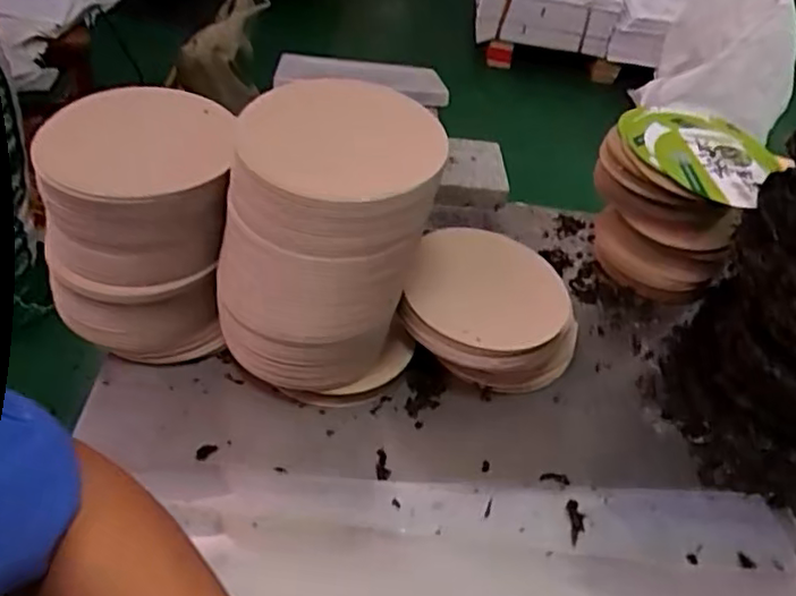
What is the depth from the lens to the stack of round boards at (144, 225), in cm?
61.7
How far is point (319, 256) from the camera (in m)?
0.519
